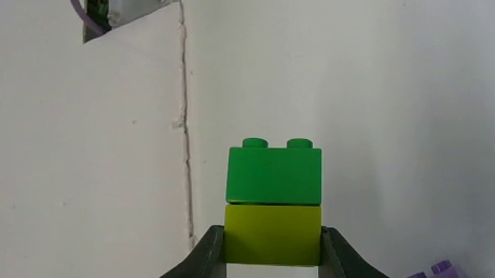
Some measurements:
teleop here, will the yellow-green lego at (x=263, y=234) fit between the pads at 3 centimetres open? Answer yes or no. Yes
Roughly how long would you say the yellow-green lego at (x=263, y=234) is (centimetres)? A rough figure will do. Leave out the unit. 3
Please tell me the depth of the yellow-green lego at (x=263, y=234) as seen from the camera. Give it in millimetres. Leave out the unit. 138
